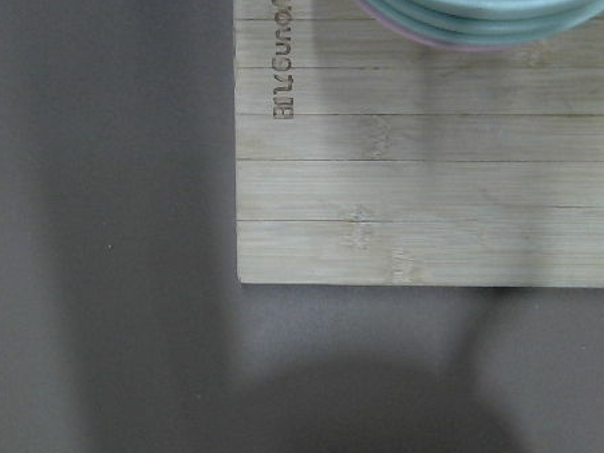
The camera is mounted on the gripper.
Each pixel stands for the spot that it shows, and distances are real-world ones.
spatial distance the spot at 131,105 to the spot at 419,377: 21.1 centimetres
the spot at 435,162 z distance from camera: 30.7 centimetres
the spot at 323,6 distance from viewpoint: 29.4 centimetres
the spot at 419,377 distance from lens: 34.2 centimetres
